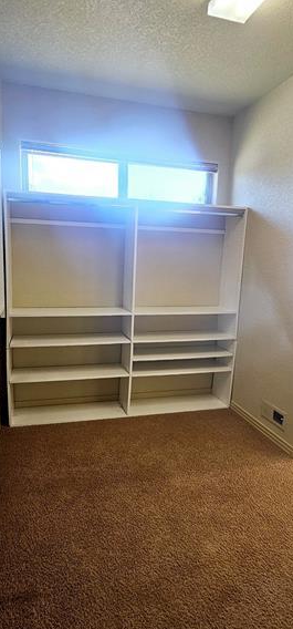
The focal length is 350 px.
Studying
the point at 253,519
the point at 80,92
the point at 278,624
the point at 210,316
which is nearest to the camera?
the point at 278,624

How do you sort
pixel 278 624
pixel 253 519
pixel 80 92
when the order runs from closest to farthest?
pixel 278 624
pixel 253 519
pixel 80 92

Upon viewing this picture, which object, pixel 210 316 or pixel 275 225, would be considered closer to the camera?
pixel 275 225

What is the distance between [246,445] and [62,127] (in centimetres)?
281

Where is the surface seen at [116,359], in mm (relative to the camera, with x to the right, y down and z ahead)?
(-275, 412, 3238)

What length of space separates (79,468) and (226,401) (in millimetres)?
1581

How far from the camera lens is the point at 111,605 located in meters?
1.37

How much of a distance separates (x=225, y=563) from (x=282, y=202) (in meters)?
2.25

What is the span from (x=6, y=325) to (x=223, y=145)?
7.98ft

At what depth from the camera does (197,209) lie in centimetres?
289

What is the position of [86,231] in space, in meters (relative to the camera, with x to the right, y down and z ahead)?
(-0.50, -0.69, 2.96)

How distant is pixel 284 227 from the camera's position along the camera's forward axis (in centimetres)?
256

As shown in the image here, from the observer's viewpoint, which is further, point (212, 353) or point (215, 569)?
point (212, 353)

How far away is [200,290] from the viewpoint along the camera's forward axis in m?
3.35

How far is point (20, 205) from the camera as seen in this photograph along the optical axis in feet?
9.00

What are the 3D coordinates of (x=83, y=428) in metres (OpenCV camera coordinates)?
(-0.50, 0.90, 2.78)

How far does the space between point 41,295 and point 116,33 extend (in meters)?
1.83

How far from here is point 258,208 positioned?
2.86 metres

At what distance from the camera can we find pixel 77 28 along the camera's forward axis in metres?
1.99

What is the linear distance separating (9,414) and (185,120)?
285cm

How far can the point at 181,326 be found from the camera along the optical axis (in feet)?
11.1

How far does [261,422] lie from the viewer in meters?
2.84
